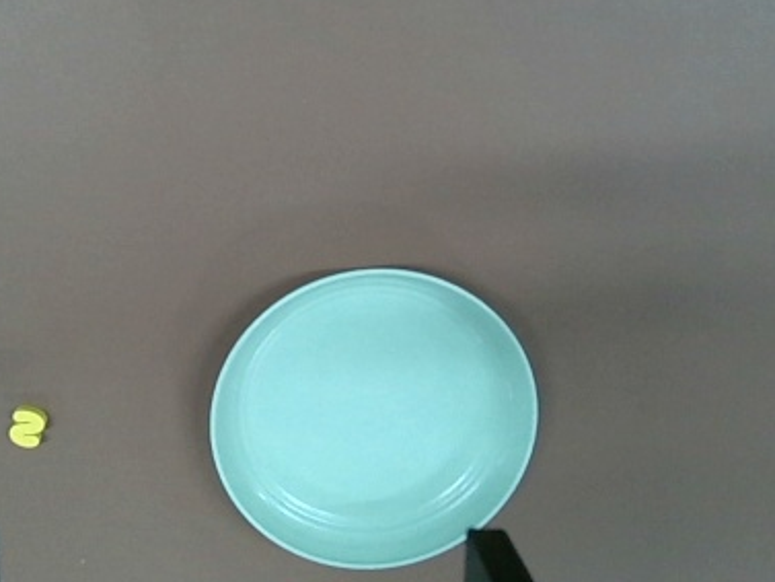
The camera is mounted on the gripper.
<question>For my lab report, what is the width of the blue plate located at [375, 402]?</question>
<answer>I'd put it at 19.6 cm.</answer>
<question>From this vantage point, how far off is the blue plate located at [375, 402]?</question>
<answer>The blue plate located at [375, 402] sits about 49.7 cm away.</answer>
